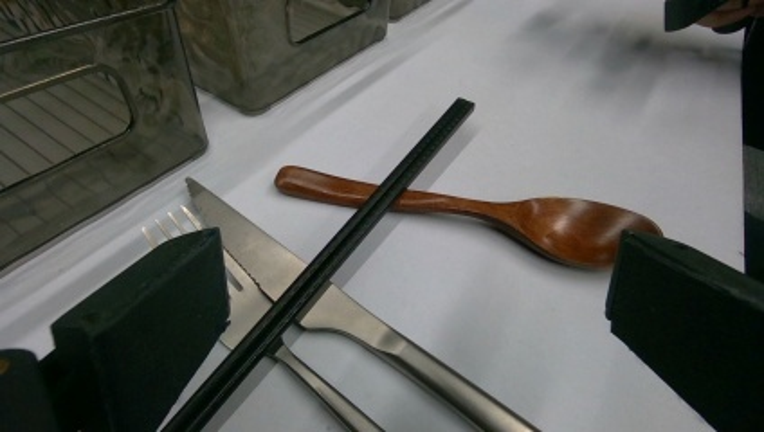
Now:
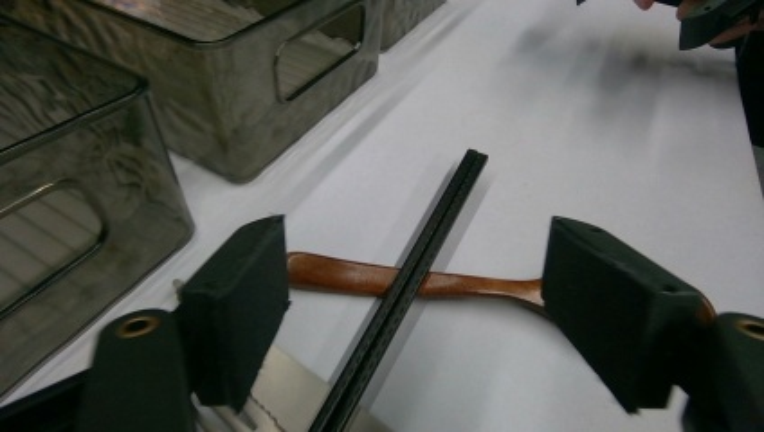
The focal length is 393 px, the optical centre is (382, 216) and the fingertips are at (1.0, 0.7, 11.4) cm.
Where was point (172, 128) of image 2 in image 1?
[197, 62]
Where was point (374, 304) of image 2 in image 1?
[354, 212]
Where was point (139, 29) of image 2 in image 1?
out of view
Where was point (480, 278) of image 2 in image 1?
[451, 196]
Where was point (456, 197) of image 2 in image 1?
[439, 135]
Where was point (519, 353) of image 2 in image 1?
[481, 262]
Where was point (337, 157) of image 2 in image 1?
[340, 101]
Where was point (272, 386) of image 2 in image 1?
[259, 260]
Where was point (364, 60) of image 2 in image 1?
[373, 23]
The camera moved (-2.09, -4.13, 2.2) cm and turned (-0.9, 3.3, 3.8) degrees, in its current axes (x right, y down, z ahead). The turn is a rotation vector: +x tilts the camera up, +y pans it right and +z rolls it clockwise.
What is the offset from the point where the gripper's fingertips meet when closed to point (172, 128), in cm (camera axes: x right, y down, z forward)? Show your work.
In image 1: (197, 62)
Lens distortion: small
Without the rotation = (197, 62) rotated by (0.9, -3.3, -3.8) degrees = (157, 64)
Parallax in y = 64 − 128 = -64 px
Pixels from centre = 64 − 216 = -152 px
Depth = (focal length × move down − pixels from centre × move ahead) ÷ parallax = (393 × (-4.13) − (-152) × 2.2) ÷ (-64) = (-1623.09 − (-334.4)) ÷ (-64) = -1288.69 ÷ (-64) = 20.1 cm
Right of the camera = (x − centre x) × depth ÷ focal length = (172 − 382) × 20.1 ÷ 393 = -10.7 cm
Down from the camera = (y − centre y) × depth ÷ focal length = (128 − 216) × 20.1 ÷ 393 = -4.5 cm
Offset = (right, down, depth) − fingertips = (-10.7, -4.5, 20.1) − (1.0, 0.7, 11.4) = (-11.7, -5.2, 8.7) cm
Between the fingers? no
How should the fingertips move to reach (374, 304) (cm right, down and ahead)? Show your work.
In image 1: (354, 212)
Lens distortion: small
Without the rotation = (354, 212) rotated by (0.9, -3.3, -3.8) degrees = (331, 208)
Parallax in y = 208 − 304 = -96 px
Pixels from centre = 208 − 216 = -8 px
Depth = (focal length × move down − pixels from centre × move ahead) ÷ parallax = (393 × (-4.13) − (-8) × 2.2) ÷ (-96) = (-1623.09 − (-17.6)) ÷ (-96) = -1605.49 ÷ (-96) = 16.7 cm
Right of the camera = (x − centre x) × depth ÷ focal length = (374 − 382) × 16.7 ÷ 393 = -0.3 cm
Down from the camera = (y − centre y) × depth ÷ focal length = (304 − 216) × 16.7 ÷ 393 = 3.7 cm
Offset = (right, down, depth) − fingertips = (-0.3, 3.7, 16.7) − (1.0, 0.7, 11.4) = (-1.3, 3.0, 5.3) cm
Between the fingers? no
